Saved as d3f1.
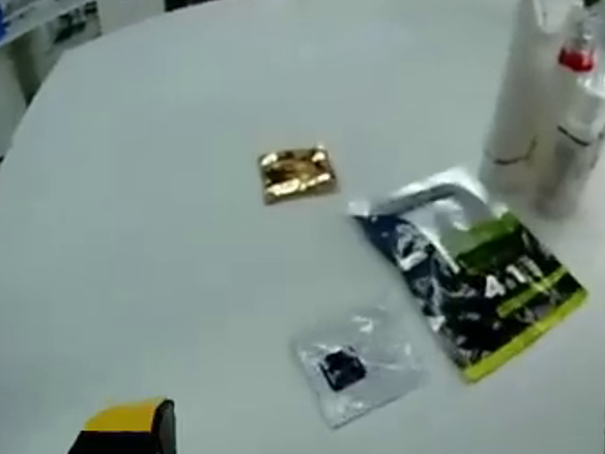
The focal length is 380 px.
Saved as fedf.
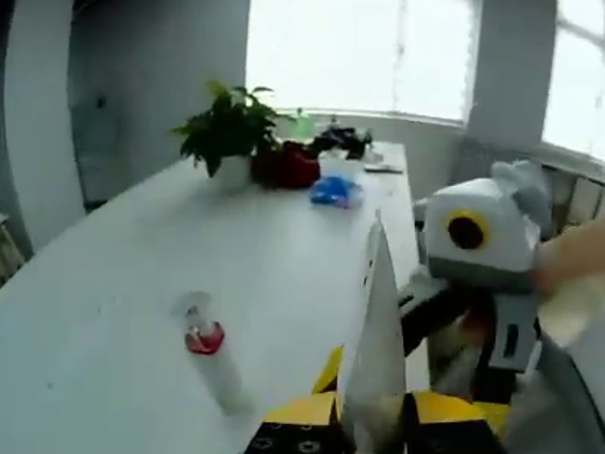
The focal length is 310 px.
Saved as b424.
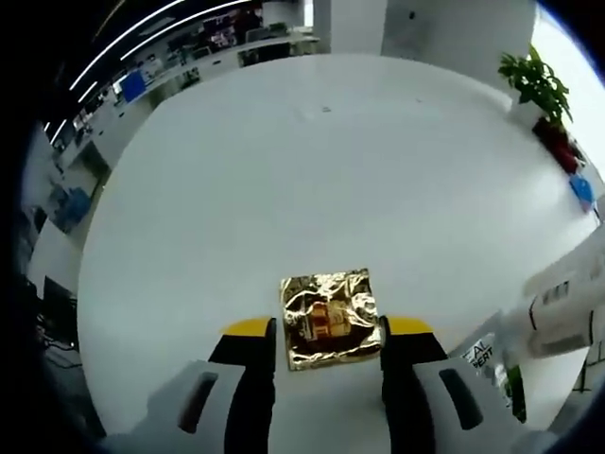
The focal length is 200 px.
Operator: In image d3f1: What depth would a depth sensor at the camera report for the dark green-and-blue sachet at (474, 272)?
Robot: 23.8cm
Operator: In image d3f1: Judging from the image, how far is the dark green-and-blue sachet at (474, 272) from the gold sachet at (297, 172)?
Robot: 17.1cm
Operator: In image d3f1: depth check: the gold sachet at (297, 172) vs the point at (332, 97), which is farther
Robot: the point at (332, 97)
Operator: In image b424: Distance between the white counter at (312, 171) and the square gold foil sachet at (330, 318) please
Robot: 13.5cm
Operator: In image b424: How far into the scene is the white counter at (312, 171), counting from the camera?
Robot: 18.9cm
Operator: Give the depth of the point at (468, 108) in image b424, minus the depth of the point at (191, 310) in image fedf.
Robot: 6.9cm
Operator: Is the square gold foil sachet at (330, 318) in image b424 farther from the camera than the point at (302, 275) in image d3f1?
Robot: nope
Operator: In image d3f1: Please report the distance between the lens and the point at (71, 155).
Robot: 40.5cm
